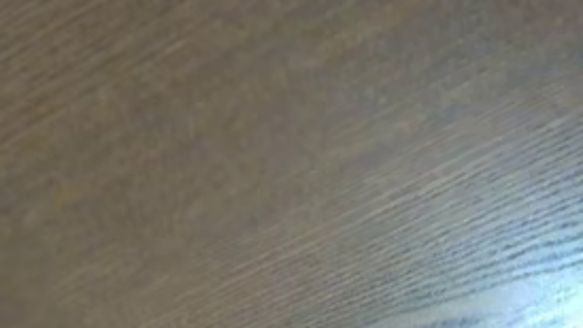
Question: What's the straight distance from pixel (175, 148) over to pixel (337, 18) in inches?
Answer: 3.4in.

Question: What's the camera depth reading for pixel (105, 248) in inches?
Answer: 11.6in.

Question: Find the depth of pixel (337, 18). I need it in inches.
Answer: 11.5in.

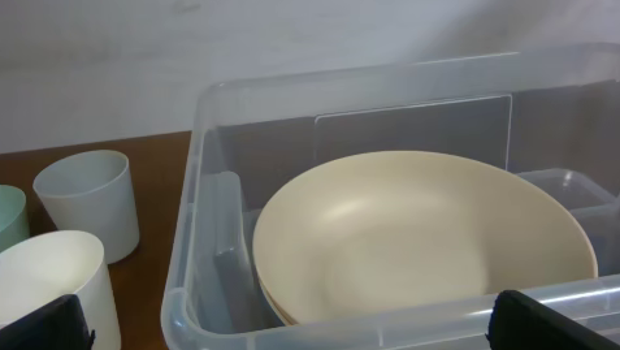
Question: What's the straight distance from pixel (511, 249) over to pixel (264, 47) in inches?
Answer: 16.3in.

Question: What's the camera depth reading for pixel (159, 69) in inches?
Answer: 22.7in.

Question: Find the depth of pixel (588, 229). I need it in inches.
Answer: 14.8in.

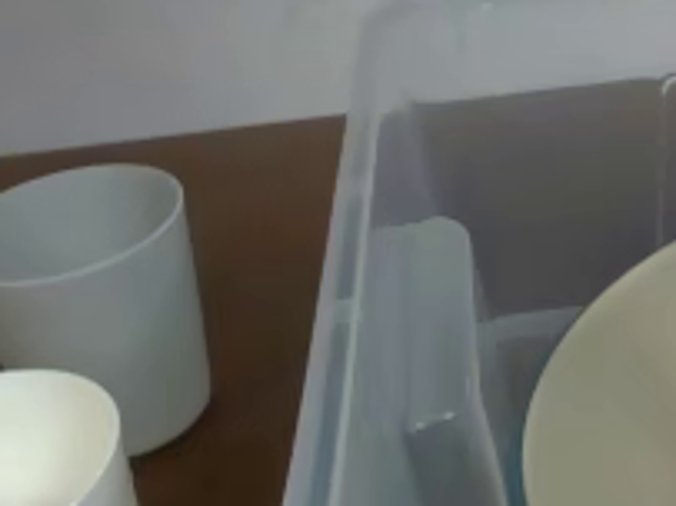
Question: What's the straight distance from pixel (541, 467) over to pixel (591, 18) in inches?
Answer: 6.4in.

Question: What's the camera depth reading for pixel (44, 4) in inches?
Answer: 25.1in.

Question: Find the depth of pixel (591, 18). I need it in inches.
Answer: 14.0in.

